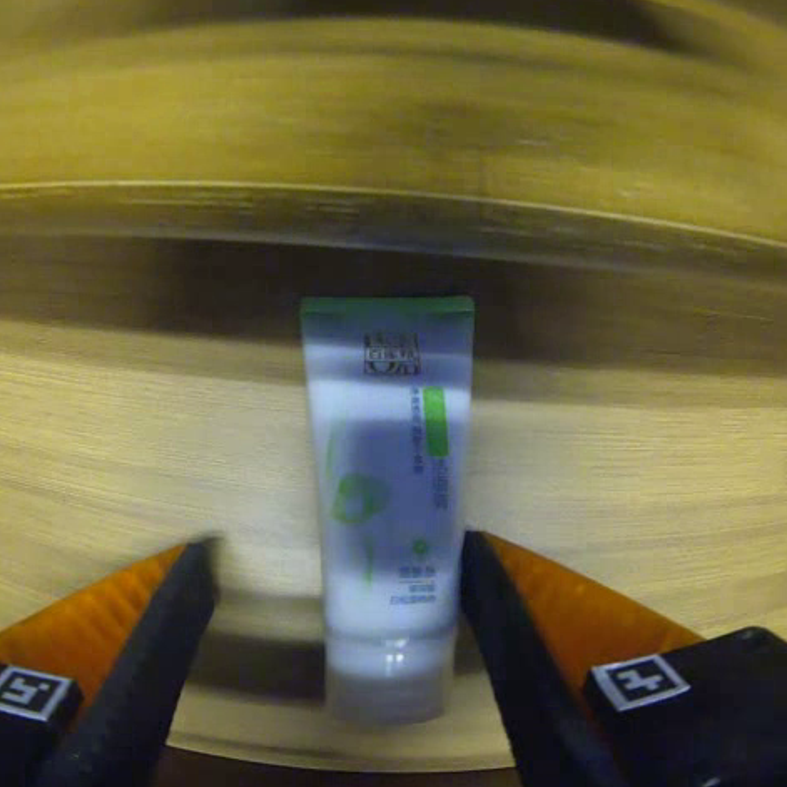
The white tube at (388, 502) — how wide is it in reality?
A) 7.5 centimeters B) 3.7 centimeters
B

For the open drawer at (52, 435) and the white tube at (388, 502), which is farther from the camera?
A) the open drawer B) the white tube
A

